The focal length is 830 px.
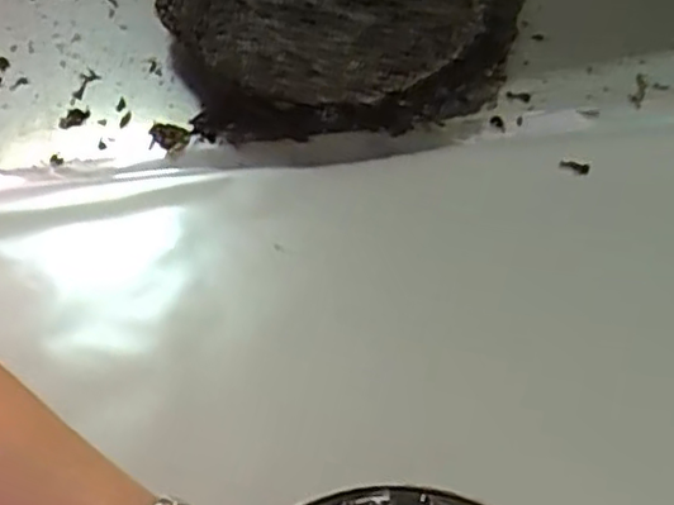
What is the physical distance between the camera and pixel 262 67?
0.513 metres

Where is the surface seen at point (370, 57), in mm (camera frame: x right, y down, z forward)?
(20, -121, 520)

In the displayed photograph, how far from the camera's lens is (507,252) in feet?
1.713

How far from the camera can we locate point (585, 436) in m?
0.489

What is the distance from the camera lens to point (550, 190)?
530 mm

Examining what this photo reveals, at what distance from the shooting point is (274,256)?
0.498 meters

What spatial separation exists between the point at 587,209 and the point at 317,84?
0.596ft

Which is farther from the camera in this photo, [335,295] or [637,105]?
[637,105]

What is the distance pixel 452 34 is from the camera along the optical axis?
0.528 m

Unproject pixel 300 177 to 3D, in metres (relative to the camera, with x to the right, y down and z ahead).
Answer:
(-0.023, -0.046, 0.518)

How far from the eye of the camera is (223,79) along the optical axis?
52.6 cm

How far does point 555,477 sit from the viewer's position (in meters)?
0.482

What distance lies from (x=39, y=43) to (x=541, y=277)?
380 millimetres

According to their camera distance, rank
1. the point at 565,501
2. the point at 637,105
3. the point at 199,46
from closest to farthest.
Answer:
the point at 565,501 < the point at 199,46 < the point at 637,105

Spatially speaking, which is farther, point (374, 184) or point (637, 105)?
point (637, 105)

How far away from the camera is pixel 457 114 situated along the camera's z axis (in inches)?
22.65

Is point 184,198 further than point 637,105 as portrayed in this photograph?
No

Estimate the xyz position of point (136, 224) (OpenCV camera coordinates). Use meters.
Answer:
(-0.123, -0.017, 0.500)

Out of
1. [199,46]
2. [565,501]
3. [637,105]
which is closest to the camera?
[565,501]

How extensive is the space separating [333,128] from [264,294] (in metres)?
0.125

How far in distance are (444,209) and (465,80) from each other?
0.300 feet

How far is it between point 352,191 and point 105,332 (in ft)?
0.569

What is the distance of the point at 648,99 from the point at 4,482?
1.541 ft
